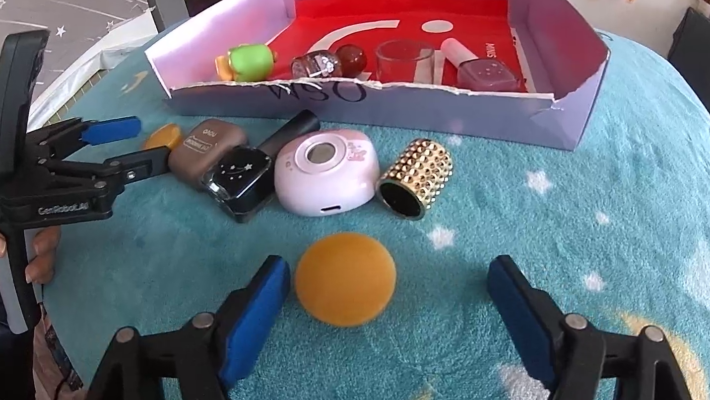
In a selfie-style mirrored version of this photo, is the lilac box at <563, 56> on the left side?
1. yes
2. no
1. yes
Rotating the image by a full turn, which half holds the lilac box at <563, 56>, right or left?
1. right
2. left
1. right
